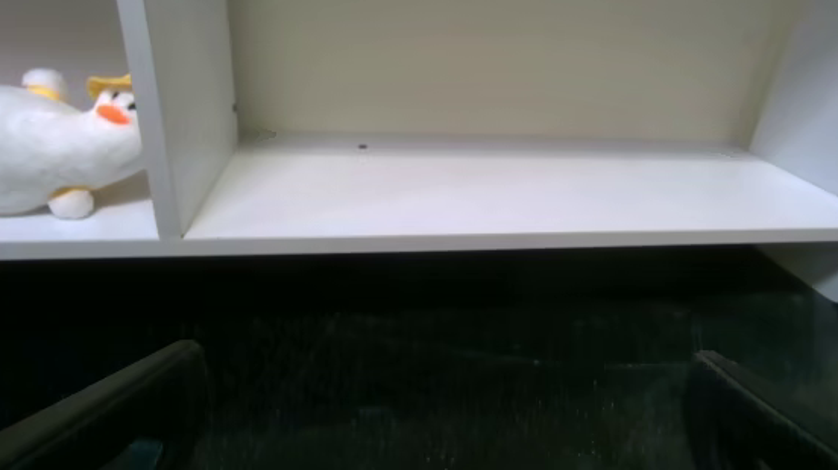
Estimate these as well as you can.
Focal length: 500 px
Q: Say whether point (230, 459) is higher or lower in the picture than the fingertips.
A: lower
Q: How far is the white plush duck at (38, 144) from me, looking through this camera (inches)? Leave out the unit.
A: 11.0
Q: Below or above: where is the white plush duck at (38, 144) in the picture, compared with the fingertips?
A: above
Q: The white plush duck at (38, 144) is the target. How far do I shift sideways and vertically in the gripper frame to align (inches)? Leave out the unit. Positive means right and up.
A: -9.2, -1.2
